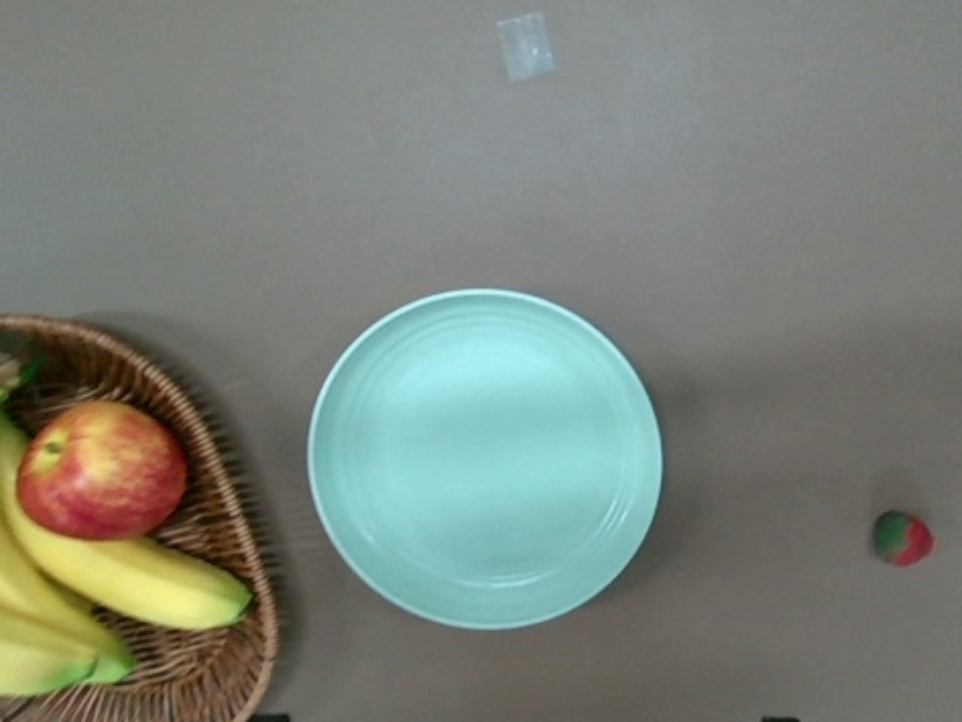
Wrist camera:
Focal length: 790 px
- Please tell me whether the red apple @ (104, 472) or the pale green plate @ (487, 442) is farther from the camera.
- The more distant is the pale green plate.
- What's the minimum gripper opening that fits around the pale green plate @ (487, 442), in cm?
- About 19.8 cm.
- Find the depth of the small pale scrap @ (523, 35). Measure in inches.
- Estimated at 16.2 in.
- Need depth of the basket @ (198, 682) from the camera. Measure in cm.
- The camera is 49.1 cm from the basket @ (198, 682).
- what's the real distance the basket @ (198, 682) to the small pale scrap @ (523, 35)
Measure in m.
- Best guess: 0.428 m.
